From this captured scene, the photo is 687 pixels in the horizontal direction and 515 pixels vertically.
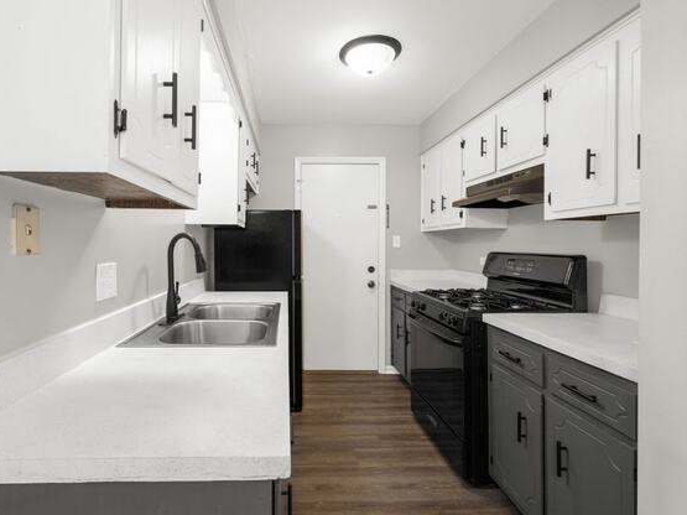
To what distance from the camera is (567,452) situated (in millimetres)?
1497

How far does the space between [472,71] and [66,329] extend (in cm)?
290

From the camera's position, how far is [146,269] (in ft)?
5.58

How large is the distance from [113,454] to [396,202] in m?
3.61

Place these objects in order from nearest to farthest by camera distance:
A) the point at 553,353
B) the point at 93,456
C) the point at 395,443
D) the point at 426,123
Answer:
the point at 93,456 → the point at 553,353 → the point at 395,443 → the point at 426,123

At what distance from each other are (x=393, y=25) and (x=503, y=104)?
85cm

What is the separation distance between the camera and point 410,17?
2227mm

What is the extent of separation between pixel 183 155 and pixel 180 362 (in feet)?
1.92

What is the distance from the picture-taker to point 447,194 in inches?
133

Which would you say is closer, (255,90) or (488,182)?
(488,182)

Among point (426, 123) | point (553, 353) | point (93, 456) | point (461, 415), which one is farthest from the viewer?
point (426, 123)

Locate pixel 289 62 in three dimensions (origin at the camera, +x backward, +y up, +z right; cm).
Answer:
(-272, 131, -37)

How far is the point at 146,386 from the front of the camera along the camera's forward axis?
0.95 metres

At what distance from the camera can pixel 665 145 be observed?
954 mm

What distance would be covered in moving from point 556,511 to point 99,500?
5.27 ft

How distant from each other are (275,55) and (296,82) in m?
0.42

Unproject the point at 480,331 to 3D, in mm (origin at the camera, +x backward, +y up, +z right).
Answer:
(-2069, -371, 689)

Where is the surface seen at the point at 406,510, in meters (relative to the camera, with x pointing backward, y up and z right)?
(-1.91, -1.18, 0.29)

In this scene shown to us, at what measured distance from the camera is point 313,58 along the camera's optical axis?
267cm

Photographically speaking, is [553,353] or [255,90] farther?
[255,90]

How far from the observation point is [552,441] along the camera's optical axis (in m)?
1.58

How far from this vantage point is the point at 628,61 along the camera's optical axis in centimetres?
163
